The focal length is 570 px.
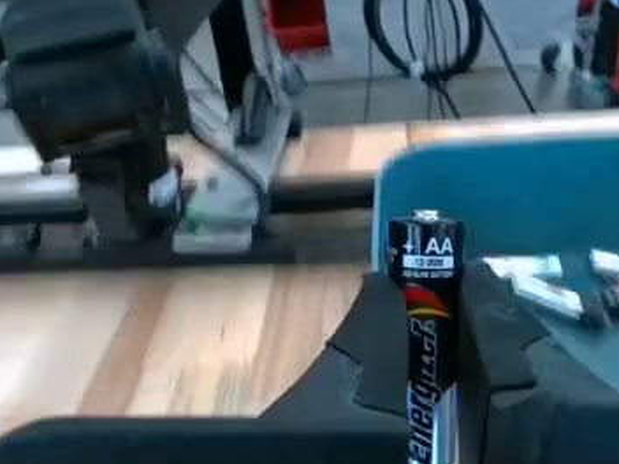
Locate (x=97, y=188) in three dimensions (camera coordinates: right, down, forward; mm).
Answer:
(-128, -26, 350)

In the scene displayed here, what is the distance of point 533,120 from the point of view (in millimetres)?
475

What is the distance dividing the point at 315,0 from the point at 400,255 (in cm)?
195.4

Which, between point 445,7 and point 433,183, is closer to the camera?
point 433,183

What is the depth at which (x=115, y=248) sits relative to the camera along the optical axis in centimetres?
37.5

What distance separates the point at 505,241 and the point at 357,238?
90 millimetres

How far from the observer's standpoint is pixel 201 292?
359 mm

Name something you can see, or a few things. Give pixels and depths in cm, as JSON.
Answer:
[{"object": "upright AA battery", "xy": [428, 322], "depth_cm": 8.2}, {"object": "teal bin", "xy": [600, 173], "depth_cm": 29.7}]

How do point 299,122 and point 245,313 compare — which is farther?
point 299,122

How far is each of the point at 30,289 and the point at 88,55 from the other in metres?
0.170

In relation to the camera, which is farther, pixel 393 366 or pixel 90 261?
pixel 90 261

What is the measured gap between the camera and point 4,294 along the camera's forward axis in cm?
38.3

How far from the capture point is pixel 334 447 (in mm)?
35

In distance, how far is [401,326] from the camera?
8.1cm

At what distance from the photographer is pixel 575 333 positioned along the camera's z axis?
0.912 feet

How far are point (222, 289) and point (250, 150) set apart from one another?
130mm

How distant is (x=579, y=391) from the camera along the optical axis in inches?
2.37

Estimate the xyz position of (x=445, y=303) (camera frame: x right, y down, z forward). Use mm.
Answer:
(24, 12, 97)
